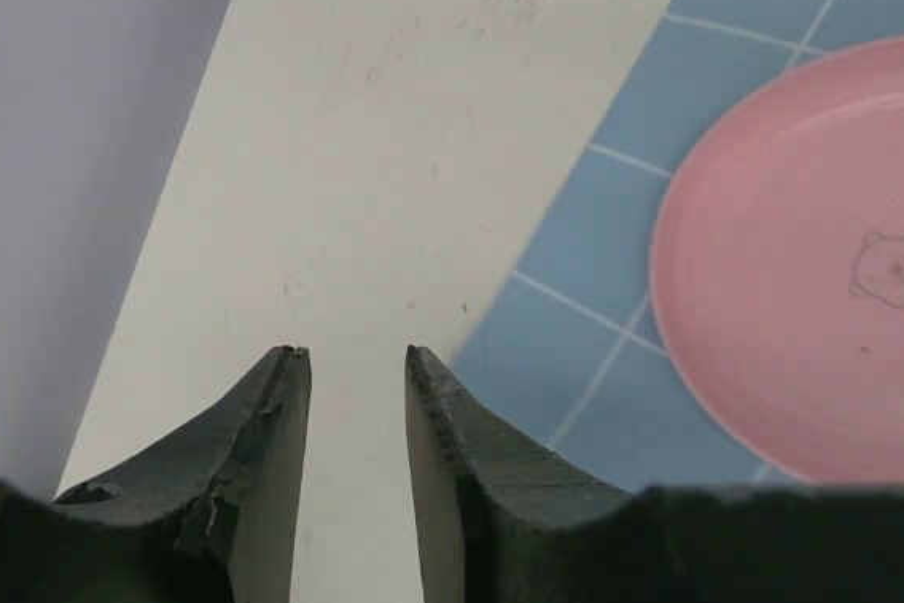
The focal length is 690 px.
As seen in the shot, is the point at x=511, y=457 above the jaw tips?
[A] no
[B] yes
[A]
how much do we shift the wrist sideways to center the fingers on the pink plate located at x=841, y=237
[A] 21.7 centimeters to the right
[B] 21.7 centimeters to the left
[A]
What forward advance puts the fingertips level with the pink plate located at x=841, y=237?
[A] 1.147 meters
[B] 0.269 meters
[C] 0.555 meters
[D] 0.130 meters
[D]
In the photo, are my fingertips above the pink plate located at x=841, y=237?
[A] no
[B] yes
[A]
